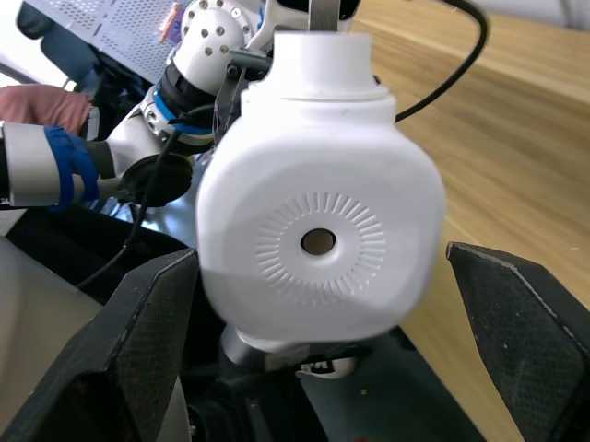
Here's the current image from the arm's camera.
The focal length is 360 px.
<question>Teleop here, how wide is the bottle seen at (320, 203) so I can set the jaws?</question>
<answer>About 5.7 centimetres</answer>
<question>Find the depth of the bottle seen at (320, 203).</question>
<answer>About 8.3 centimetres</answer>
